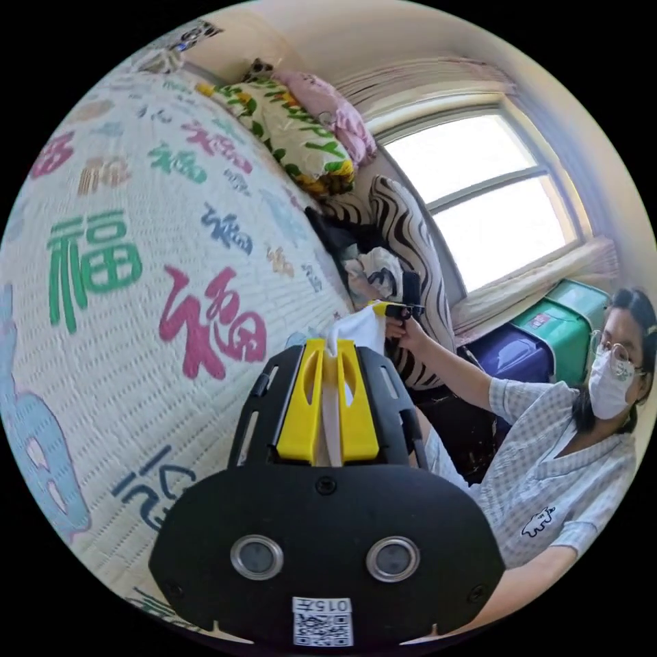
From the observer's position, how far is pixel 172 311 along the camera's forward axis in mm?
157

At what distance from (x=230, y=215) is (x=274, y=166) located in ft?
2.274

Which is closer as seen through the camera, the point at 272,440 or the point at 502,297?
the point at 272,440

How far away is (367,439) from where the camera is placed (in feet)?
0.212

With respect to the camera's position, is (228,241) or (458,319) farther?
(458,319)

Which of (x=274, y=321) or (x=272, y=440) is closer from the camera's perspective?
(x=272, y=440)

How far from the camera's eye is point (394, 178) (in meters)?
1.229

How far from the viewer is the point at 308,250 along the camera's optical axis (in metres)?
0.565

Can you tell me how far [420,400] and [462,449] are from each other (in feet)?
1.498

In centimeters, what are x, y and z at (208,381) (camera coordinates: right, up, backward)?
(-12.6, -4.7, -16.9)

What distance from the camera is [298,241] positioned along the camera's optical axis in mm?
518

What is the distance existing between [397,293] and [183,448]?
804 mm

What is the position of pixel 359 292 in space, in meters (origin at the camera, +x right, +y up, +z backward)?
(0.110, 0.173, -0.767)

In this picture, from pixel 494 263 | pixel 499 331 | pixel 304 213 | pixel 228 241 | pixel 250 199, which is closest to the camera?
pixel 228 241

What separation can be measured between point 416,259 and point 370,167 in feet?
3.531

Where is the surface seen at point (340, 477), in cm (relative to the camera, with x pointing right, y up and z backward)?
(0.2, -4.2, -4.8)

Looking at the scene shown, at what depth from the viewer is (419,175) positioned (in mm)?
1371

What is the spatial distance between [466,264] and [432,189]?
0.792 m

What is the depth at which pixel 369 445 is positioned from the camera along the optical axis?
0.206 ft

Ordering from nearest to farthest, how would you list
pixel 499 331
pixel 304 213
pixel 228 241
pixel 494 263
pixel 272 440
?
pixel 272 440 < pixel 228 241 < pixel 304 213 < pixel 499 331 < pixel 494 263

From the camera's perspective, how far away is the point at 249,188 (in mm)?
387

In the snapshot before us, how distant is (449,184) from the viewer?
1309mm

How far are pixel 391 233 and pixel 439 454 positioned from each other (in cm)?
106.2
